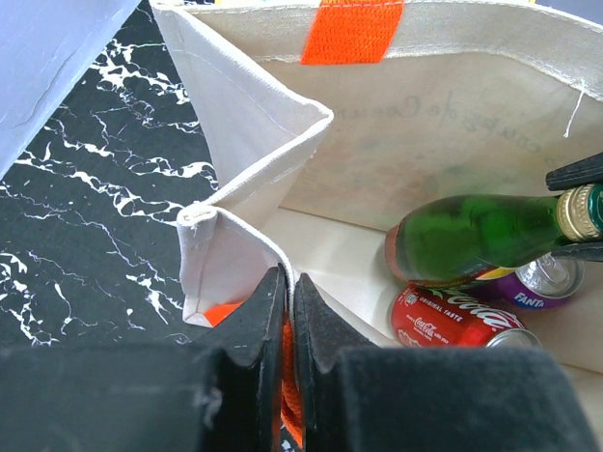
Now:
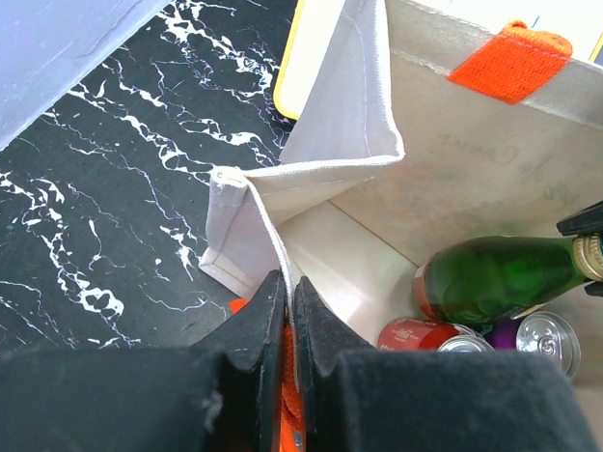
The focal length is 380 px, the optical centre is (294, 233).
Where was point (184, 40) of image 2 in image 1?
[121, 85]
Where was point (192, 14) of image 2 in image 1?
[124, 59]
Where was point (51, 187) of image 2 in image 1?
[12, 259]
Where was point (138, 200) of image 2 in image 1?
[100, 254]
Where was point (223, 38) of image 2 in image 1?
[158, 74]
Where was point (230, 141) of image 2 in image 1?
[182, 175]
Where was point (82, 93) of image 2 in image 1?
[29, 159]
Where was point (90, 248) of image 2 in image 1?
[59, 312]
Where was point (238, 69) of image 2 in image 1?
[179, 101]
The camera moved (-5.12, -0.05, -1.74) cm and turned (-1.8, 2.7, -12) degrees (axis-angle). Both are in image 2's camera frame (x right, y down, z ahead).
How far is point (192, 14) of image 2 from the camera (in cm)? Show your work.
Match in image 1: (124, 59)
Lens distortion: small
Corrected for the turn = (124, 59) rotated by (1.8, -2.7, 12) degrees = (142, 6)
Disparity in x = 142 - 192 = -50 px
Pixels from centre = 142 - 294 = -152 px
Depth = (focal length × move right - pixels from centre × move ahead) / disparity = (380 × (-5.12) - (-152) × (-1.74)) / (-50) = (-1945.6 - 264.48) / (-50) = -2210.08 / (-50) = 44.2 cm
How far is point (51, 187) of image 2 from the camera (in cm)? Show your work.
Match in image 1: (12, 259)
Lens distortion: small
Corrected for the turn = (12, 259) rotated by (1.8, -2.7, 12) degrees = (-15, 185)
Disparity in x = -15 - 51 = -66 px
Pixels from centre = -15 - 294 = -309 px
Depth = (focal length × move right - pixels from centre × move ahead) / disparity = (380 × (-5.12) - (-309) × (-1.74)) / (-66) = (-1945.6 - 537.66) / (-66) = -2483.26 / (-66) = 37.6 cm
